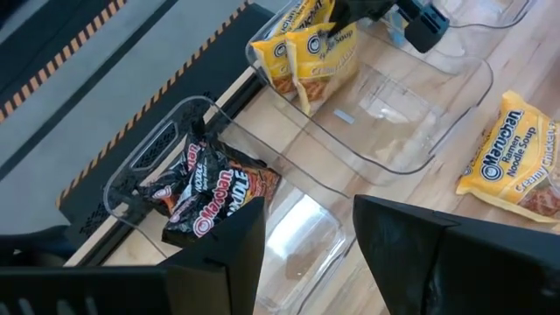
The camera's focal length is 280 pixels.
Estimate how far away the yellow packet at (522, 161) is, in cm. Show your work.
True span ≈ 12.8 cm
Endpoints: (506, 209), (540, 112)
Apparent span = sqrt((540 - 506)^2 + (209 - 112)^2) = 103 px
Depth = focal length * true span / apparent span = 280 * 12.8 / 103 = 34.8 cm
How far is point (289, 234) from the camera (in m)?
0.382
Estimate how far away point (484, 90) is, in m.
0.407
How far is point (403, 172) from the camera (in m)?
0.386
